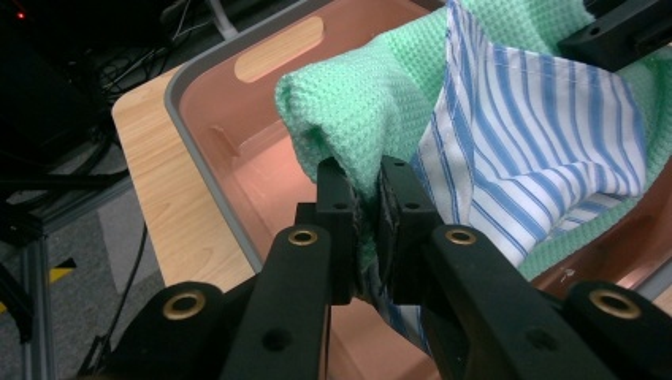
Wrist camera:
* **farther from lens, the striped cloth @ 525,151 or the green cloth @ 357,103:** The striped cloth.
* **farther from lens, pixel 416,287 or pixel 281,62:** Pixel 281,62.
* **farther from lens, pixel 211,182 or pixel 106,298:** Pixel 106,298.
